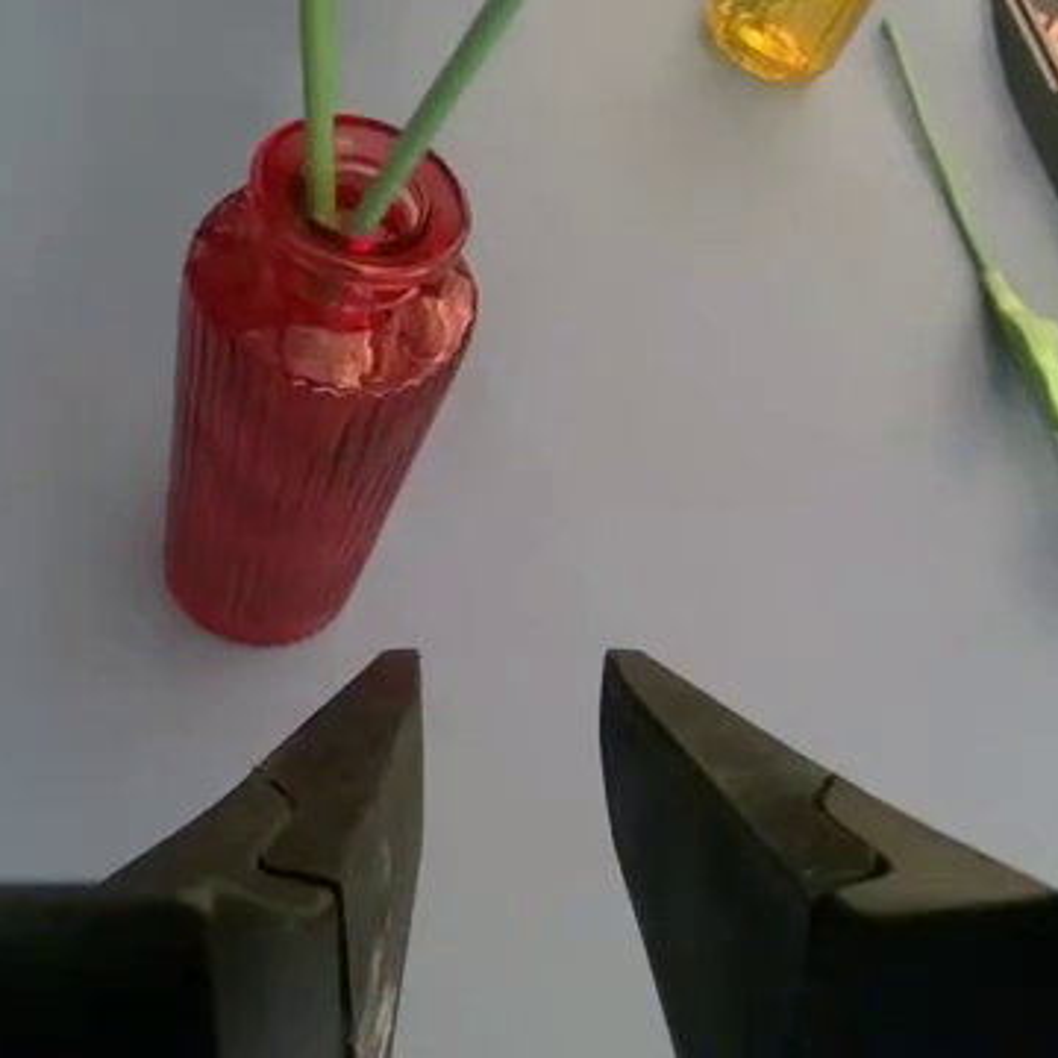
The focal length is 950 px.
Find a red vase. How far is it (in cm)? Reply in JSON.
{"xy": [330, 318], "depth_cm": 15.1}
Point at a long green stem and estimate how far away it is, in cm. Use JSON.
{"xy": [944, 171], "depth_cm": 43.8}
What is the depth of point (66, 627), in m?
0.23
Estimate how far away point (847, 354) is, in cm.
36.4
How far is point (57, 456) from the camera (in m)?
0.26
